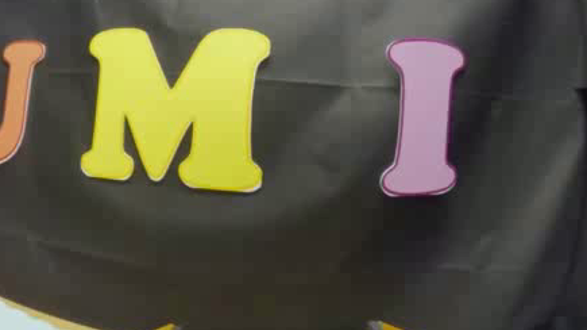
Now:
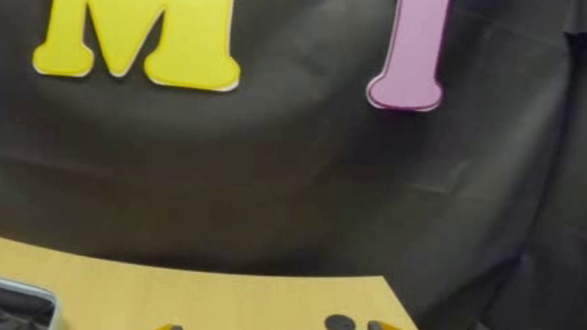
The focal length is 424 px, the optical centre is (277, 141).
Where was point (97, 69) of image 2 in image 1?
[138, 174]
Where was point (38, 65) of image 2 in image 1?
[85, 169]
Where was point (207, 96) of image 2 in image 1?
[234, 197]
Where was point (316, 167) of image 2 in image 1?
[340, 254]
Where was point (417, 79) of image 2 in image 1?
[428, 164]
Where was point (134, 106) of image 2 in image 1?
[171, 205]
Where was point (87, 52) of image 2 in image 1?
[128, 159]
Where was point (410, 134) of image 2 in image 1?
[429, 214]
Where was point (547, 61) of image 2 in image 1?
[561, 122]
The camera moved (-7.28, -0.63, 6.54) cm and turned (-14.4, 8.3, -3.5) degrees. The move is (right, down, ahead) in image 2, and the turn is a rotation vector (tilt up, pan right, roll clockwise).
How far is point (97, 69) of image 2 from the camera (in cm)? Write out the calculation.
In image 1: (138, 174)
Lens distortion: too large to triangulate
Estimated depth ≈ 63.8 cm
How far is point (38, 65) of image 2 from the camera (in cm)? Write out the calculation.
In image 1: (85, 169)
Lens distortion: too large to triangulate
Estimated depth ≈ 62.0 cm
